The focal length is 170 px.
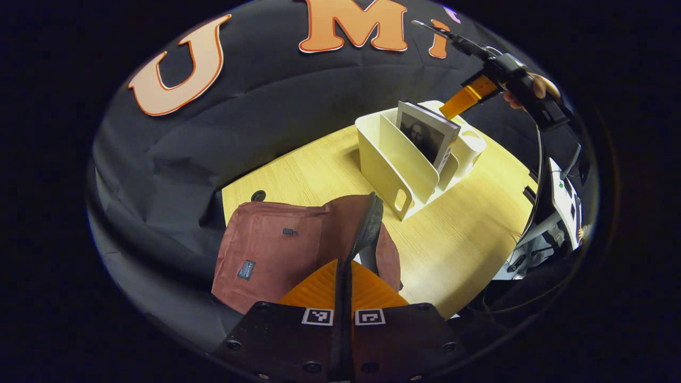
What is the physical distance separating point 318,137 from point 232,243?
51.1cm

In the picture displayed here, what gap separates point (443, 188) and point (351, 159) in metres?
0.318

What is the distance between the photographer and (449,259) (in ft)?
1.102

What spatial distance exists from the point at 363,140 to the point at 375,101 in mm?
316

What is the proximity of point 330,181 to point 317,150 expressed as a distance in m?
0.177

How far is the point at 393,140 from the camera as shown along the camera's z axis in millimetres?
418

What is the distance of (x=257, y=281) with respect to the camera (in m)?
0.287

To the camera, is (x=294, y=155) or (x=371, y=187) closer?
(x=371, y=187)

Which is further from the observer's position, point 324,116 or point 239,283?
point 324,116

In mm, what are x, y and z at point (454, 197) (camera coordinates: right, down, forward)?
(351, 8, 429)

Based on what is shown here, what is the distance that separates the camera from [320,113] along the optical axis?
49.9cm

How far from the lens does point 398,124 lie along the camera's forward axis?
1.304ft

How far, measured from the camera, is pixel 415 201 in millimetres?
437

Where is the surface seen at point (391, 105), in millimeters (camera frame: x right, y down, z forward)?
(227, -435, 605)

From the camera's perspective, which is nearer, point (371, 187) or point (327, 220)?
point (327, 220)

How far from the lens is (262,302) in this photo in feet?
0.219

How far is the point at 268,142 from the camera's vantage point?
504mm
